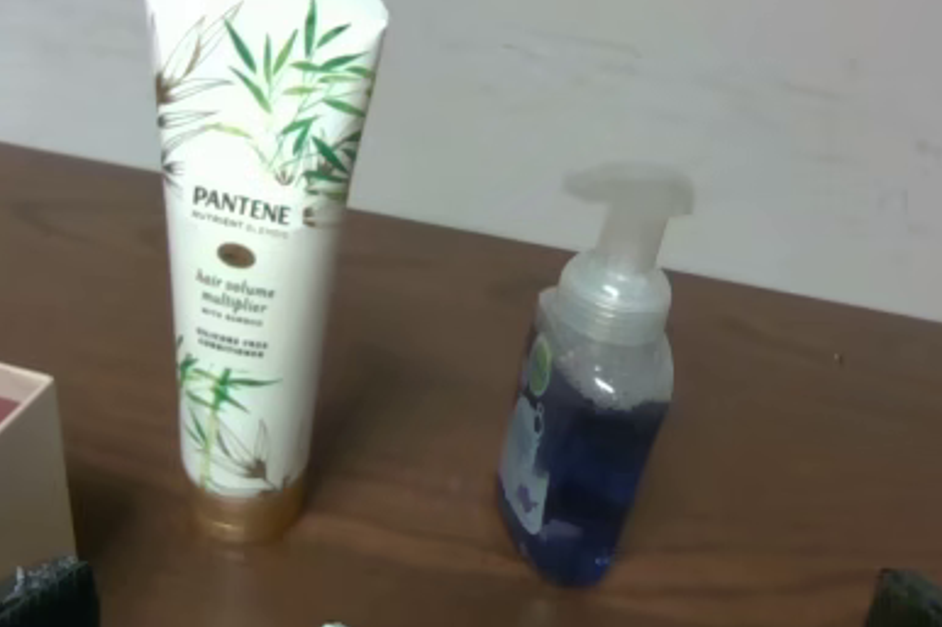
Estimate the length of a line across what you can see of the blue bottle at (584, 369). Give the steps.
True size ~ 5.6 cm
Edge pixels: (527, 356), (670, 389)
Size in the image = sqrt((670 - 527)**2 + (389 - 356)**2) = 147 px
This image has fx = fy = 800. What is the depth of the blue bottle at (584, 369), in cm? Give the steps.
Depth = focal length * true size / size in the image = 800 * 5.6 / 147 = 30.5 cm
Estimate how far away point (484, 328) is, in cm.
49.8
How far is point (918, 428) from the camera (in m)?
0.481
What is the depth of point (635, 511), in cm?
37.5
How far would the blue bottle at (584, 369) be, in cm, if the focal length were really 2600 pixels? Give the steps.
Depth = focal length * true size / size in the image = 2600 * 5.6 / 147 = 99.0 cm
